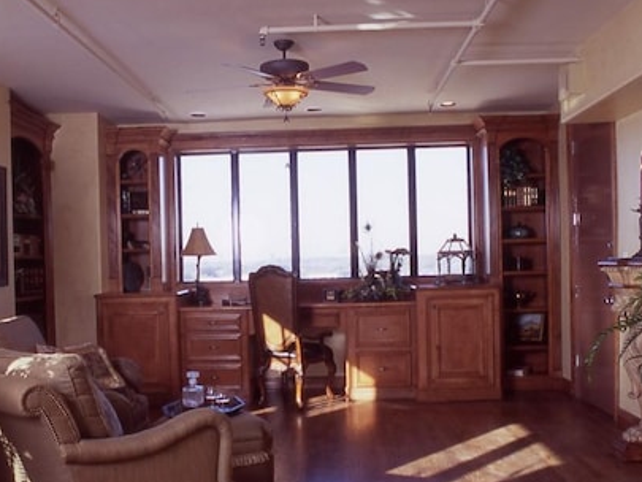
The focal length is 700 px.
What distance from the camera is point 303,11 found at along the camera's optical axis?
4091 millimetres

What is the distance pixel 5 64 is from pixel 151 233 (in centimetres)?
226

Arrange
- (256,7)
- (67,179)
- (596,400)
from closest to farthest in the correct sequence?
(256,7) < (596,400) < (67,179)

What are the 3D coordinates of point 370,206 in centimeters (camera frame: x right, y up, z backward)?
(50, 35, -717)

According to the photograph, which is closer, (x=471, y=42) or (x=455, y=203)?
(x=471, y=42)

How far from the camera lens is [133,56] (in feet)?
16.0

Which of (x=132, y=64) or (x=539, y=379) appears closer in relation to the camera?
(x=132, y=64)

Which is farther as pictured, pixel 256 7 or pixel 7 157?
pixel 7 157

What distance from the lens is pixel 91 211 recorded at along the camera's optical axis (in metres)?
6.53

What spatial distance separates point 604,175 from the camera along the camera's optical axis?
5356 millimetres

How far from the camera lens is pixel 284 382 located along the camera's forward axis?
23.0ft

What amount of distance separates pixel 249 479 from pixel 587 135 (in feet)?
12.4

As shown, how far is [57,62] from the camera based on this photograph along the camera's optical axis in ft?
16.2

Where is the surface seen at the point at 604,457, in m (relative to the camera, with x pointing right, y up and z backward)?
(1.79, -1.36, -4.33)

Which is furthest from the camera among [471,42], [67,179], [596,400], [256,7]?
[67,179]

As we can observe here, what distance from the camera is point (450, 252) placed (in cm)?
673

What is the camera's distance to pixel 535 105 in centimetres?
673

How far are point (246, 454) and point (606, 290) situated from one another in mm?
3190

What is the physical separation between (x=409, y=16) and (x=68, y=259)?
4.02m

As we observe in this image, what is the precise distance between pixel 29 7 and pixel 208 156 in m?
3.45

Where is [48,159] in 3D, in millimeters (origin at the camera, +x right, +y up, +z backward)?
(-2493, 743, -6404)

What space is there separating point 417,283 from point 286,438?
2565 mm

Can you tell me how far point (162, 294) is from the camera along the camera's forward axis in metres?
6.38
